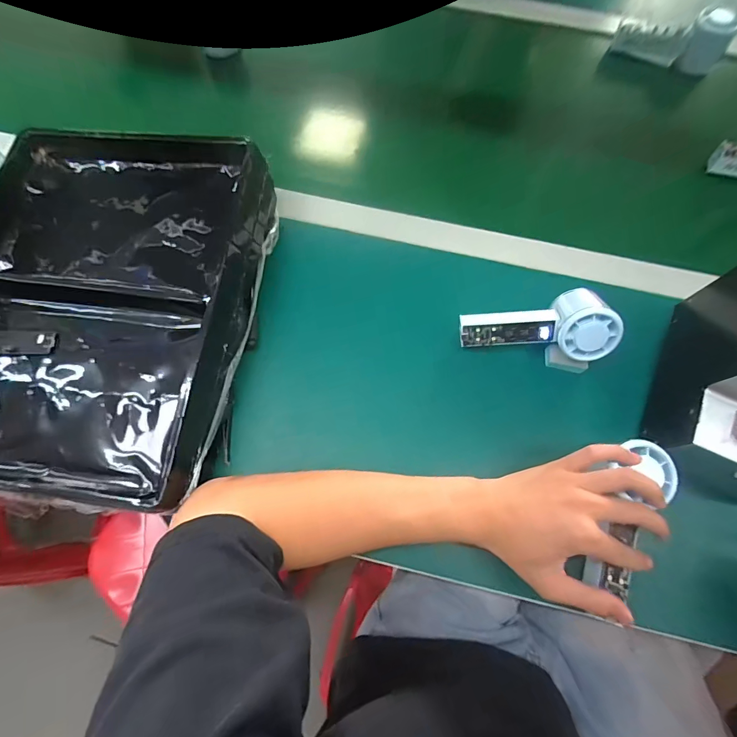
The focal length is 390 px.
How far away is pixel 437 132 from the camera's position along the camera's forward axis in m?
1.592

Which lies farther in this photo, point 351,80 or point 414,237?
point 351,80

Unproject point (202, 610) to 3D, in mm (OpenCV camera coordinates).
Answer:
(-93, 136, 226)

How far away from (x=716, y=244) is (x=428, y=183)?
56.29 inches

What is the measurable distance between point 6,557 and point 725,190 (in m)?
1.389

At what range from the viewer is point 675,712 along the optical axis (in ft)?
2.774

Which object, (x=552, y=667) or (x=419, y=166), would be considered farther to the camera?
(x=419, y=166)

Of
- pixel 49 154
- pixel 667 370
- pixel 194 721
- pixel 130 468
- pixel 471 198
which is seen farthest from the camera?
pixel 471 198

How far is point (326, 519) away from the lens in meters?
0.324

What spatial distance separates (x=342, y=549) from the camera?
0.320m

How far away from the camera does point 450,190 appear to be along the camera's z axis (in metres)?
1.771

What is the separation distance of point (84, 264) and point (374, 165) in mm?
1970

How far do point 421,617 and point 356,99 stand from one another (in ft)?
7.715

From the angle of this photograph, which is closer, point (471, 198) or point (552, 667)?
point (552, 667)

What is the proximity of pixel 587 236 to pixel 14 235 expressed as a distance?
3.900 feet

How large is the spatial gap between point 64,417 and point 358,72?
218.5cm

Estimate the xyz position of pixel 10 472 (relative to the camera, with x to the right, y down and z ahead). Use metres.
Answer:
(-0.304, 0.088, 0.347)

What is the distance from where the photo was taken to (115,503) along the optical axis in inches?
13.00

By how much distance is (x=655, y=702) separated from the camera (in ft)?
2.822

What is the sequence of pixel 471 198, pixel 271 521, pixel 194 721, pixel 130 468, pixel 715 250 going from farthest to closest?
pixel 471 198, pixel 715 250, pixel 130 468, pixel 271 521, pixel 194 721

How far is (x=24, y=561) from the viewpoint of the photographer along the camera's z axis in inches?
30.11

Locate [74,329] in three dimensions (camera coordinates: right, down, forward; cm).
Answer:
(-28.9, -3.8, 39.8)

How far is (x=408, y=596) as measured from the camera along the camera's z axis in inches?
20.48
